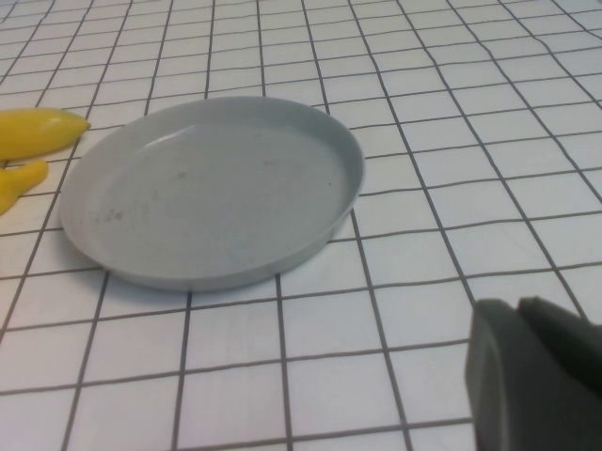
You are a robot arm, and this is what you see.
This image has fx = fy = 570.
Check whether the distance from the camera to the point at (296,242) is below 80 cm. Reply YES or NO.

YES

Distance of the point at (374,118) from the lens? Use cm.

43.0 cm

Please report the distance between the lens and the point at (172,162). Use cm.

39.6 cm

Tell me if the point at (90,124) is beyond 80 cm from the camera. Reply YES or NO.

NO

